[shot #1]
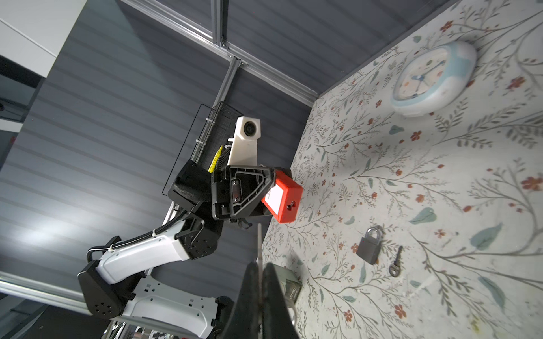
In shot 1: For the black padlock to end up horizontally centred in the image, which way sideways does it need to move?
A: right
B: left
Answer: B
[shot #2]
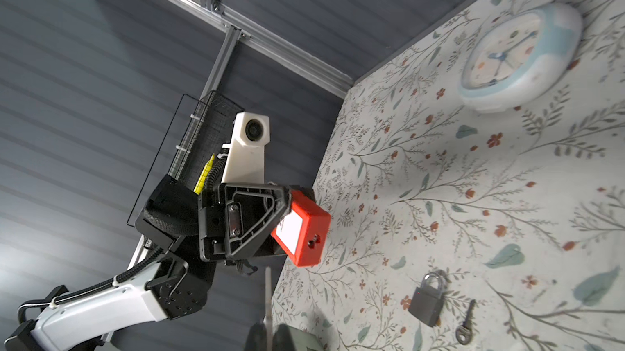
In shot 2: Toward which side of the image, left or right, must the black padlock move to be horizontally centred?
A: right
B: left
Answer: B
